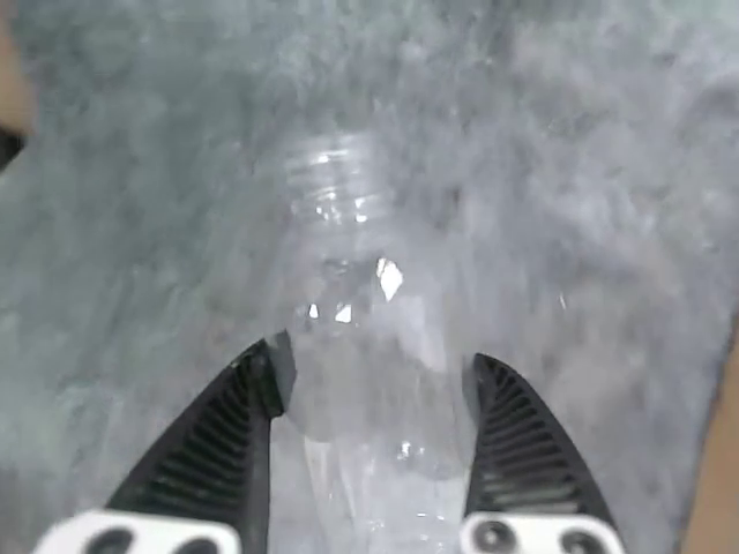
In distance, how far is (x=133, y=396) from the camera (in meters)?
0.150

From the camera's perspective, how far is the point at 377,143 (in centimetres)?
12.9

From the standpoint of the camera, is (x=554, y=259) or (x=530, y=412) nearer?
(x=530, y=412)

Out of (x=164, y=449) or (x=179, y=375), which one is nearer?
(x=164, y=449)

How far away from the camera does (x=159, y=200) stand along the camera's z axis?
0.131m

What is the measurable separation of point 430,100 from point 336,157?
0.027m

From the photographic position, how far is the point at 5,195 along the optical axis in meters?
0.128

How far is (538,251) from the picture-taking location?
5.53 inches

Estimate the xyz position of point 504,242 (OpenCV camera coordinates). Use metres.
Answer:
(0.033, -0.009, 0.139)

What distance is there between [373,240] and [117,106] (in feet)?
0.226

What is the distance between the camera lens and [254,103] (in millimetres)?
124

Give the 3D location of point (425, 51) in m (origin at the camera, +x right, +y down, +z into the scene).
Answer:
(0.010, -0.053, 0.122)

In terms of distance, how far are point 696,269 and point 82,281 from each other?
0.542 ft

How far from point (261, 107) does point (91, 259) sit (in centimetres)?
5.9

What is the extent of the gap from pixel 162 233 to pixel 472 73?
0.285ft

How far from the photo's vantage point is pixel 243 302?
0.142m

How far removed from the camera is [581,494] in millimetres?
85

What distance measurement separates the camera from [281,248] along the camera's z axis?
139 millimetres

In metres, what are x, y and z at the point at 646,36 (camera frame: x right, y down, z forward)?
(0.062, -0.057, 0.122)

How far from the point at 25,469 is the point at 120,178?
0.096 m

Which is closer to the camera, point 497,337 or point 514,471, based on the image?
point 514,471
